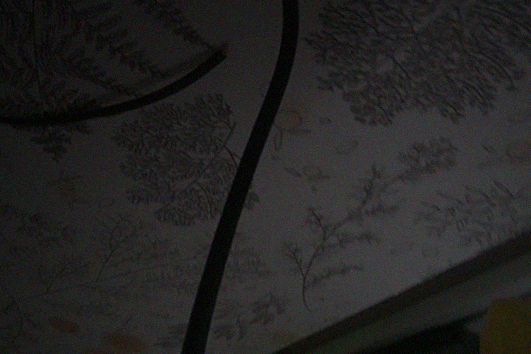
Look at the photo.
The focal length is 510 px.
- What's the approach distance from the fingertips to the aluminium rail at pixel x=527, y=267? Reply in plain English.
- Along the tool axis, the aluminium rail at pixel x=527, y=267 sits beyond the tool tip by 9.2 cm.
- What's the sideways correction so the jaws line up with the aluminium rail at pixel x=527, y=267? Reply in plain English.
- Centering the tool tip on the aluminium rail at pixel x=527, y=267 calls for a sideways translation of 12.3 cm to the right.
